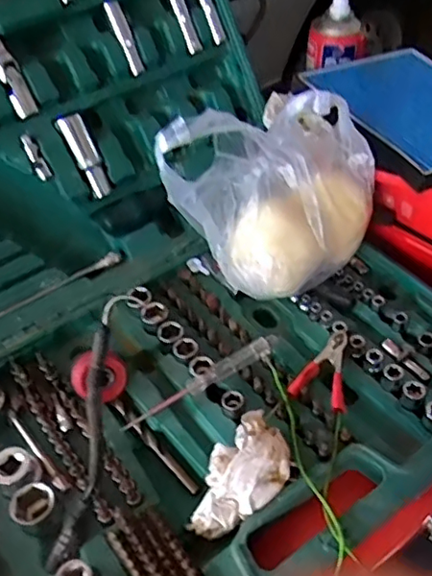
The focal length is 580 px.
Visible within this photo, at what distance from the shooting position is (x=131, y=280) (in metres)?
0.576

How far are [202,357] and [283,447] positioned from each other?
4.73 inches

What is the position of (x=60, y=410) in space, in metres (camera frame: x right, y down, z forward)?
(-0.133, 0.105, 0.496)

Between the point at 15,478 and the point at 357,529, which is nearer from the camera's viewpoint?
the point at 357,529

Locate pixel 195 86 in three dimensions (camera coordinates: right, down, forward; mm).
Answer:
(-21, -209, 622)

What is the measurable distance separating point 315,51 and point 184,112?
0.617ft

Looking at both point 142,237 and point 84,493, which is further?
point 142,237

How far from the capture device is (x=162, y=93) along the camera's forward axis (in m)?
0.620

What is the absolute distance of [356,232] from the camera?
0.552 m

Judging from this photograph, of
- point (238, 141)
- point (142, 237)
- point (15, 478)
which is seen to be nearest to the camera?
point (15, 478)

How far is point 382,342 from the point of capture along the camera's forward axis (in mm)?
517

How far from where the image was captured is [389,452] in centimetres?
43.7

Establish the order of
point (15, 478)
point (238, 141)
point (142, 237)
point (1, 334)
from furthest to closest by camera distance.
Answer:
point (142, 237) > point (1, 334) > point (238, 141) > point (15, 478)

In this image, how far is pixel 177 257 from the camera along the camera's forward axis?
0.586m

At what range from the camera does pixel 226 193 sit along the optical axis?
0.520 m

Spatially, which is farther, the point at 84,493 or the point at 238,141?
the point at 238,141

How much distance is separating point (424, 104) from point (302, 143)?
252mm

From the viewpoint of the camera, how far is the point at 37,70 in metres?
0.546

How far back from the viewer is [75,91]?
56.1 cm

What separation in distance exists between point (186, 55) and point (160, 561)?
1.576ft

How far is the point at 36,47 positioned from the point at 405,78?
1.289 ft

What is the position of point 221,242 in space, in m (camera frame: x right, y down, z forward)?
(0.005, -0.042, 0.538)

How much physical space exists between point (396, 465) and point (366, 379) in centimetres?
9.2
